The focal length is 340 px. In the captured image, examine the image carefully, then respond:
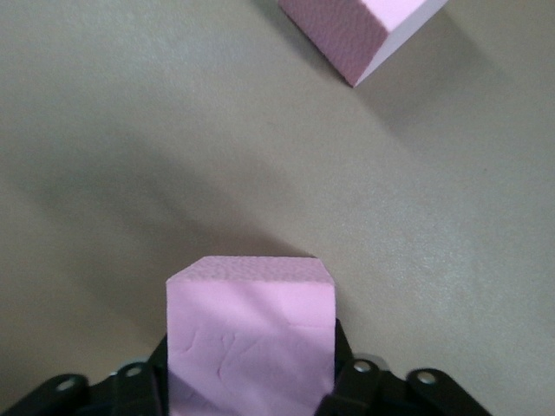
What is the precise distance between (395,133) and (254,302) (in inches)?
4.50

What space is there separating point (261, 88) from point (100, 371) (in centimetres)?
17.1

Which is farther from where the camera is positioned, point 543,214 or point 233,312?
point 543,214

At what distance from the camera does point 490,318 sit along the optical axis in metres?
0.173

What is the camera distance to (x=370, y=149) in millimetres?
172

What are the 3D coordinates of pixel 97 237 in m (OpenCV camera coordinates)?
(-0.095, 0.015, 0.173)

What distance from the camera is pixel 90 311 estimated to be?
0.573ft

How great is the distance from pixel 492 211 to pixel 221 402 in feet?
0.513

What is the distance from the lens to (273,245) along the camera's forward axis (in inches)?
6.84

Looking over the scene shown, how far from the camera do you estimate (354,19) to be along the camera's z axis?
0.128 m

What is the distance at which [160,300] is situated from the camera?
175 mm

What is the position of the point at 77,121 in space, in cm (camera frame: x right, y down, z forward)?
(-10.5, -4.5, 17.2)

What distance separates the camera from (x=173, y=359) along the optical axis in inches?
4.50

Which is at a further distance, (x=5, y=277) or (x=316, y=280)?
(x=5, y=277)

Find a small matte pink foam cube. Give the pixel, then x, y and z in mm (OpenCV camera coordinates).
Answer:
(251, 334), at (-10, 42, 114)

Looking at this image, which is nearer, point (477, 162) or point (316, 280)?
point (316, 280)

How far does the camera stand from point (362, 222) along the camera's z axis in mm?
173

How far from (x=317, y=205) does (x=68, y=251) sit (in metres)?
0.132
